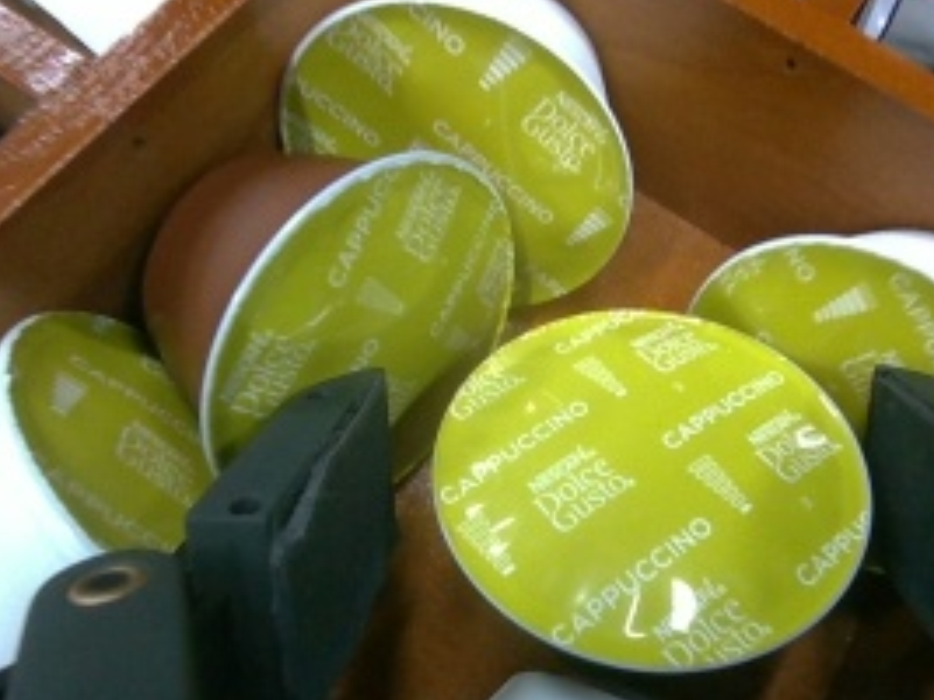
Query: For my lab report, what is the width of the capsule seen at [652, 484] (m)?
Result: 0.047 m
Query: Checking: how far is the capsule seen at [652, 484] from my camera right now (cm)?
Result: 8.3 cm
